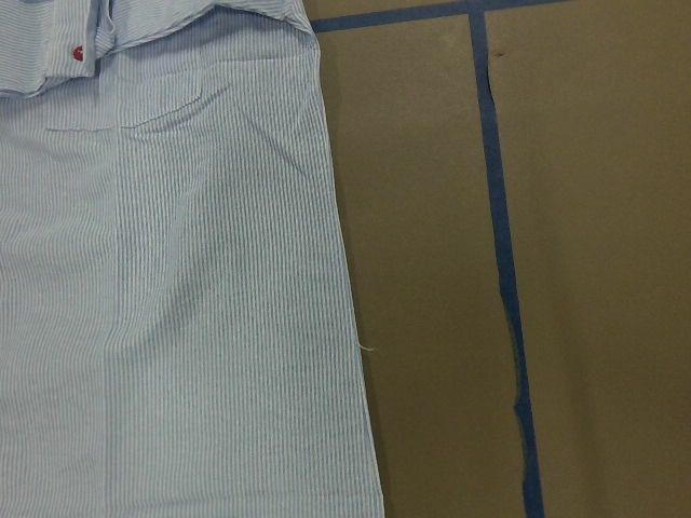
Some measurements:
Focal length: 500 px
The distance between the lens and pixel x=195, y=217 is 32.0cm.
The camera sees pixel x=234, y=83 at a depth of 33.7cm.
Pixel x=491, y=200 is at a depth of 30.5cm.
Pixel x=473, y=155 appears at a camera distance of 31.1cm.
